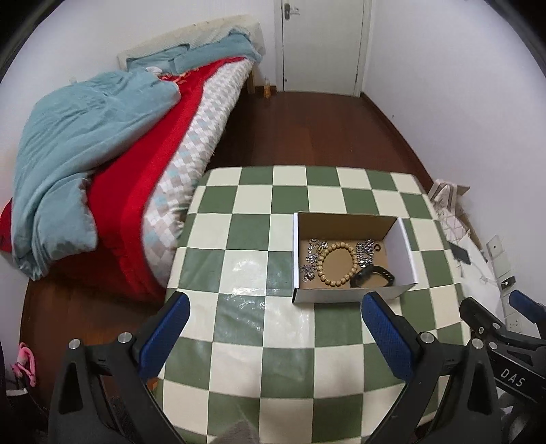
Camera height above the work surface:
301 millimetres
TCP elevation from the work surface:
173 millimetres
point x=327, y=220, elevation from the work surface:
51 millimetres
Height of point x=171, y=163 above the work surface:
23 millimetres
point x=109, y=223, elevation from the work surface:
44 millimetres
